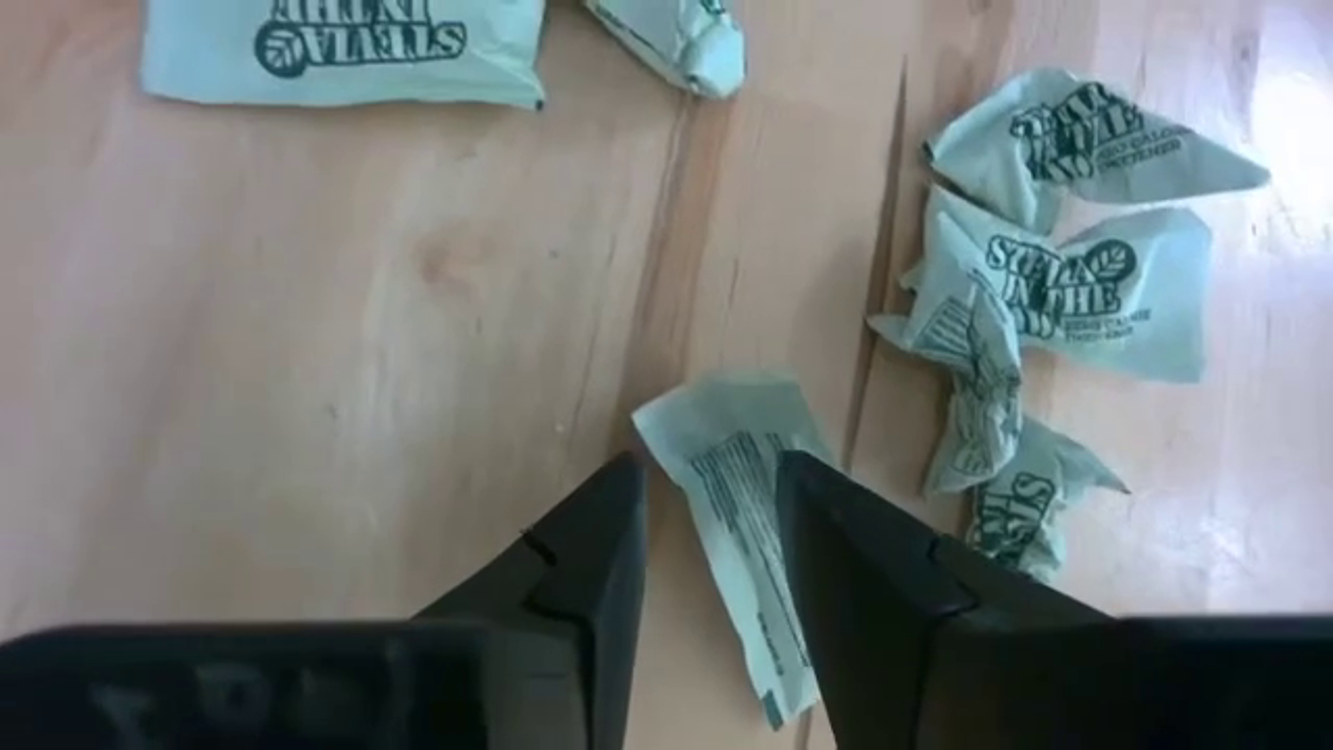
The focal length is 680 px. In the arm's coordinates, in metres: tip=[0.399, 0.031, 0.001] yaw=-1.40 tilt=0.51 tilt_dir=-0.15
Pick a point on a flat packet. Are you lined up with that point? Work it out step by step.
Flat packet: at (344, 53)
Where the gripper would land: (719, 484)
Gap right in the image ≈ -0.061 m
Gap up in the image ≈ 0.067 m
Image right, in the arm's axes = (cos(yaw), sin(yaw)) = (cos(-1.40), sin(-1.40)) = (0.170, -0.985)
Image up, in the arm's axes = (-sin(yaw), cos(yaw)) = (0.985, 0.170)
Move = gap right * image right + gap up * image up = -0.061 * (0.170, -0.985) + 0.067 * (0.985, 0.170) = (0.056, 0.071) m
New position = tip + move = (0.399, 0.031) + (0.056, 0.071) = (0.455, 0.102) m
Distance to move = sqrt(0.056^2 + 0.071^2) = 0.090 m
Lined up (within 0.02 m)? 0.090 >= 0.02, so no
